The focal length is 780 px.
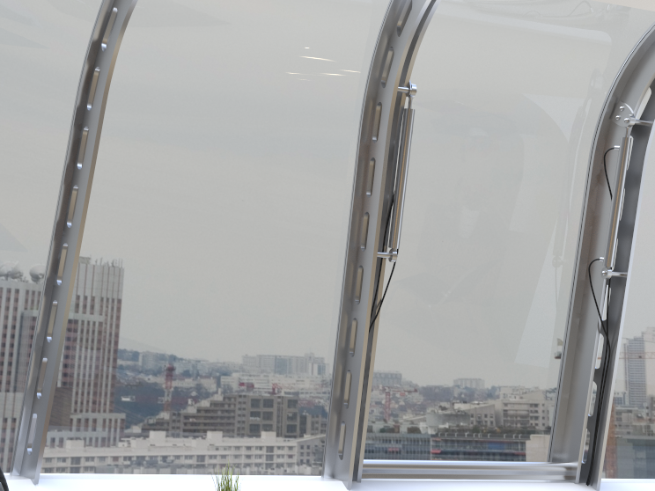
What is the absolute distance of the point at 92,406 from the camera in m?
4.15

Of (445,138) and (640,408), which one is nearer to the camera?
(445,138)

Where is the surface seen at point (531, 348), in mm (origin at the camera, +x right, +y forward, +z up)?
(1244, 4773, -632)

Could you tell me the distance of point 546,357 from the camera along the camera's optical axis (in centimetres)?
480

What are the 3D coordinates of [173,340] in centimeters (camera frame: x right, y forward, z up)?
(-84, 422, -52)

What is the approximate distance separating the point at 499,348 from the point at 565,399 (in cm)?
55

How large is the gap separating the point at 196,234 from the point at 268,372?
0.88m

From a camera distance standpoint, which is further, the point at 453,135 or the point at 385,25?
the point at 453,135

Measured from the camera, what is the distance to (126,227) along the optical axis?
4.10m

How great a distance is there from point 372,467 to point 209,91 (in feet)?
7.43

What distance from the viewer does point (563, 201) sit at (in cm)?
472

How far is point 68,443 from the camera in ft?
13.6

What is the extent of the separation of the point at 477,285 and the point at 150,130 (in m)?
2.08

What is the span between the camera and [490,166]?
4587 millimetres

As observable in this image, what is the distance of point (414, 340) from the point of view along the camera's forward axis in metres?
4.57

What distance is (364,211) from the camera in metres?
4.34

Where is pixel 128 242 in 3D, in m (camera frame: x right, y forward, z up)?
(-1.05, 4.11, 0.02)

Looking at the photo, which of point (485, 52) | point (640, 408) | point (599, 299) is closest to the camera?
point (485, 52)

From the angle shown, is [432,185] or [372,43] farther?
[432,185]

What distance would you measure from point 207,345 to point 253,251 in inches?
22.7

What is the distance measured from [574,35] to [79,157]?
2713 millimetres

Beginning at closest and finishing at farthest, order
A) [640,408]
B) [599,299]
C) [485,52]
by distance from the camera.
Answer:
[485,52] → [599,299] → [640,408]

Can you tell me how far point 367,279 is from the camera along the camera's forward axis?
4179 millimetres
